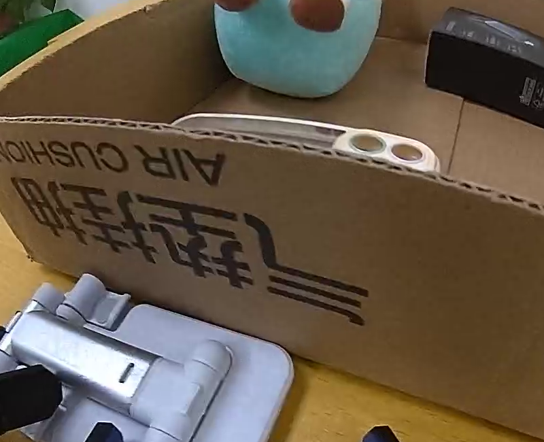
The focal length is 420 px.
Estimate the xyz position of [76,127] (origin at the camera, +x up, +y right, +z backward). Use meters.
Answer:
(0.026, -0.048, -0.097)

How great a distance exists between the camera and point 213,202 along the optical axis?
0.10 meters

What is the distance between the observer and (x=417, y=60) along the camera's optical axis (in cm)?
30.9

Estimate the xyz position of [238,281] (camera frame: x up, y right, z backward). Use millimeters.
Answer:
(-17, -9, -116)

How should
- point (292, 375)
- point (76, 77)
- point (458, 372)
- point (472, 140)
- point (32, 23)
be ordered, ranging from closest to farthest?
point (458, 372)
point (292, 375)
point (76, 77)
point (472, 140)
point (32, 23)

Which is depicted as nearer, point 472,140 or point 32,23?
point 472,140

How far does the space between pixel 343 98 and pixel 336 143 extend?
7.9 centimetres

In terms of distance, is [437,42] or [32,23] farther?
[32,23]

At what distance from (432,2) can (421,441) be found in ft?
1.16

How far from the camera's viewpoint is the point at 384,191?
2.92 inches

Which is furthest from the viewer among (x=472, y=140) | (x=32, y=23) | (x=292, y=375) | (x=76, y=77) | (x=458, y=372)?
(x=32, y=23)

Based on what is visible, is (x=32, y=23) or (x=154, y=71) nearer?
(x=154, y=71)

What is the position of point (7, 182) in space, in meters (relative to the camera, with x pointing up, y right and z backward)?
(0.020, -0.098, -0.136)

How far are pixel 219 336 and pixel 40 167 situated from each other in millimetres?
83

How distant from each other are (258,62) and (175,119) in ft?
0.23

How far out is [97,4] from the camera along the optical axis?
99.3 centimetres

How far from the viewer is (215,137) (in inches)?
3.25

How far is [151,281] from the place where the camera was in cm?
14.0

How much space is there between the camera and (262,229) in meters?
0.10

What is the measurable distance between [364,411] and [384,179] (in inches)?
3.39

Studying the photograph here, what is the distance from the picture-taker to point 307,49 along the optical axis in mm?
215

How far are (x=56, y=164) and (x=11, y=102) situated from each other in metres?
0.08

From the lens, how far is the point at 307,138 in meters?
0.21
